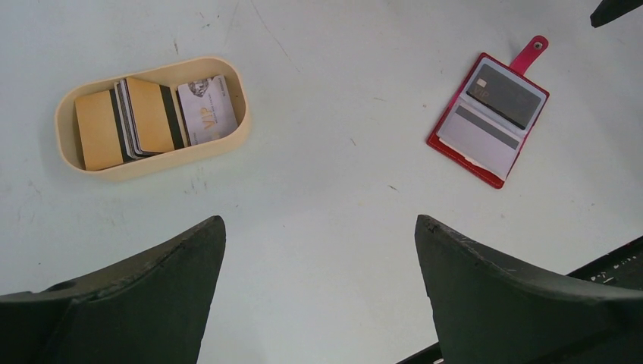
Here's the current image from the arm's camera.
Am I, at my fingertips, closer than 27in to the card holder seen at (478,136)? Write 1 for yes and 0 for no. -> 1
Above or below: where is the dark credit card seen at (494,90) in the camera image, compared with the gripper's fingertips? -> above
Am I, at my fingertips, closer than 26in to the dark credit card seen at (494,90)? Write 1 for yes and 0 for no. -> 1
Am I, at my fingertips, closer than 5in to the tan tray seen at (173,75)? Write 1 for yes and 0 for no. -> 0
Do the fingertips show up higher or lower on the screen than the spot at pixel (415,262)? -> higher
